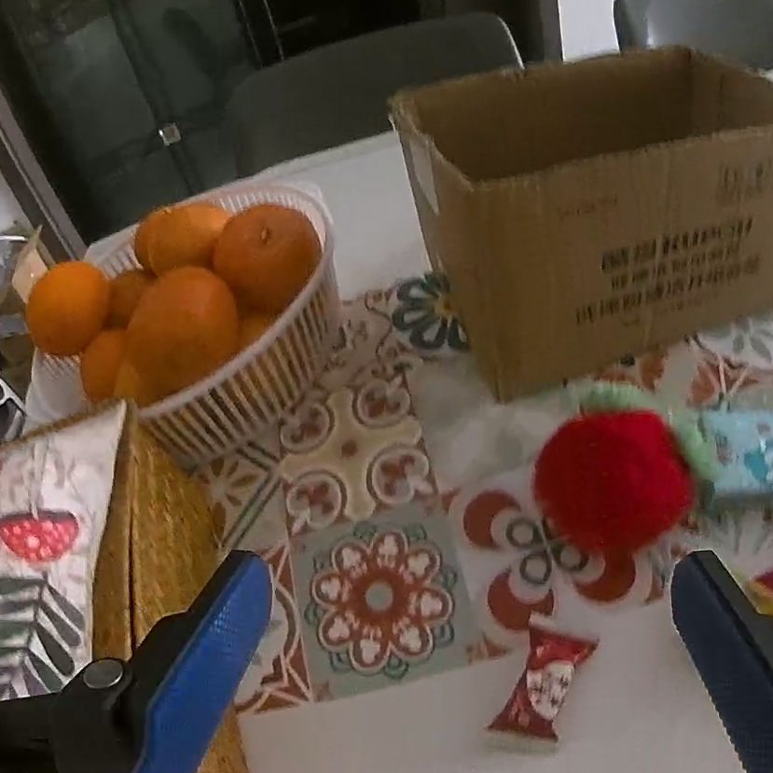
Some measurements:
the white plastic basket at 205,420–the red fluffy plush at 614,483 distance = 23 cm
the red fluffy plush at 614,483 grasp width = 7 cm
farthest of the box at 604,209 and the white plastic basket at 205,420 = The white plastic basket
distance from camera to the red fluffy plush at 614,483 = 24 cm
